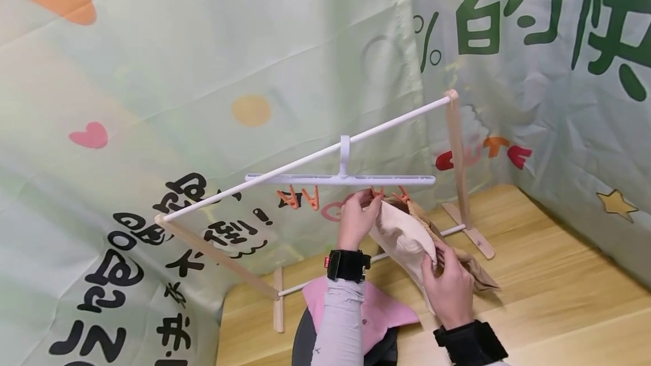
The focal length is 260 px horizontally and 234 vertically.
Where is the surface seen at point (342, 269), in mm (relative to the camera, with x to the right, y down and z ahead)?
(28, 156, 430)

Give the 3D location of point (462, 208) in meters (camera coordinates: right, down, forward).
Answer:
(0.344, 0.071, 0.652)

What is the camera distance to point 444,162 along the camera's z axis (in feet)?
2.288

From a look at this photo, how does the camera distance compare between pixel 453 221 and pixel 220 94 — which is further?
pixel 453 221

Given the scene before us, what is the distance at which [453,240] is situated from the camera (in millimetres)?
702

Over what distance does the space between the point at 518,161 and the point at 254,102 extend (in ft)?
2.104

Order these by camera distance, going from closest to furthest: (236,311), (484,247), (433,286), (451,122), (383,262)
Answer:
(433,286) < (451,122) < (484,247) < (383,262) < (236,311)

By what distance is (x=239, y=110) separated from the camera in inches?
18.47

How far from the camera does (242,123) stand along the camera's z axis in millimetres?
488

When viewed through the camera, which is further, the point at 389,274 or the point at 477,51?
the point at 389,274

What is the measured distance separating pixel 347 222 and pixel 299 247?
15.62 inches

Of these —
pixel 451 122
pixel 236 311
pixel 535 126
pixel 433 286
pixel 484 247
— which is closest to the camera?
pixel 433 286

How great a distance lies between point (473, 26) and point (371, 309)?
659 mm

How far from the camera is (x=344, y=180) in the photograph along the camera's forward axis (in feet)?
1.688

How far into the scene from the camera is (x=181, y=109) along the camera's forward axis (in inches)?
17.91

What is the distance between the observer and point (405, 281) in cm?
68.1

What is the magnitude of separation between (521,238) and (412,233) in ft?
1.261

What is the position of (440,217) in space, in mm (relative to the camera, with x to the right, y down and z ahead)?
(357, 118, 813)

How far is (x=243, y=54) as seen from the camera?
412 millimetres

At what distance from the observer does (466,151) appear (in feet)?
2.224

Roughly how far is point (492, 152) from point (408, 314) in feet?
1.639

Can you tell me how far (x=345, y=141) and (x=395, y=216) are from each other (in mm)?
183

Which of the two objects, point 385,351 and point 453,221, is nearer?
point 385,351
